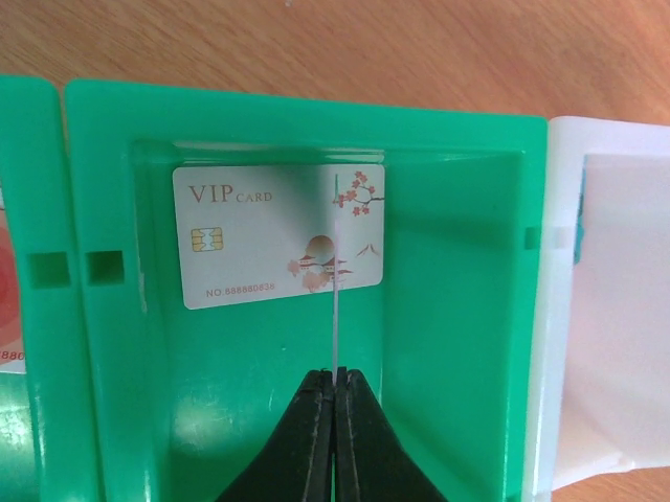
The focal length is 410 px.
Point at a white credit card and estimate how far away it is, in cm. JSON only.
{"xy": [254, 224], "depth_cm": 16.3}
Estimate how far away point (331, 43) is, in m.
0.169
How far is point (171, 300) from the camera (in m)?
0.156
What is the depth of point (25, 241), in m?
0.074
